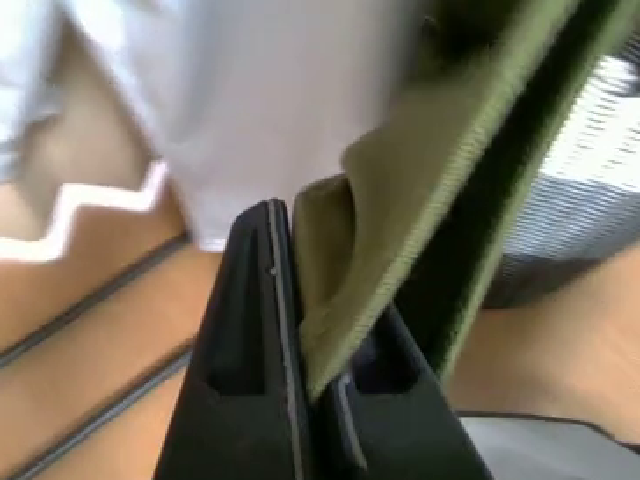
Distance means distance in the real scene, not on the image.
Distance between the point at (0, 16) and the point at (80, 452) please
~20.8 inches
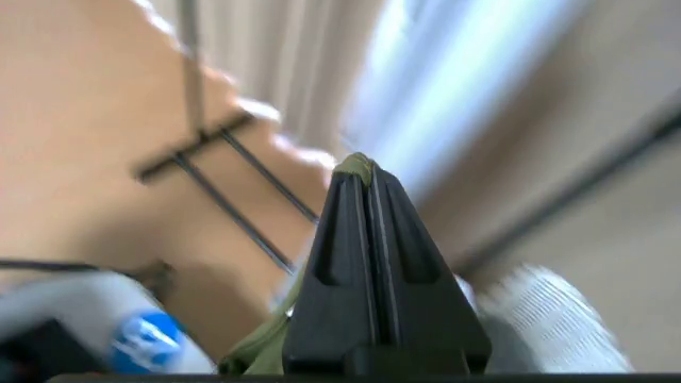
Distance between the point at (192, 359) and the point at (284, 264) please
~13.5 inches
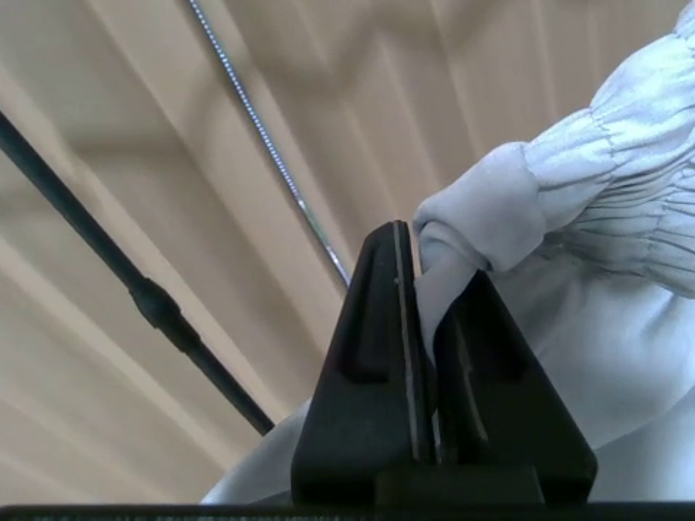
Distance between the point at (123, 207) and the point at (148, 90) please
~6.6 inches
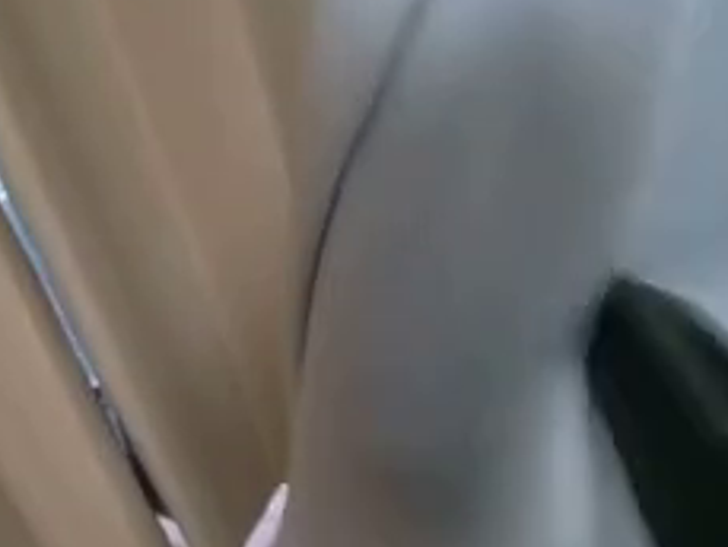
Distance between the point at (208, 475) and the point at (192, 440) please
~2.2 inches
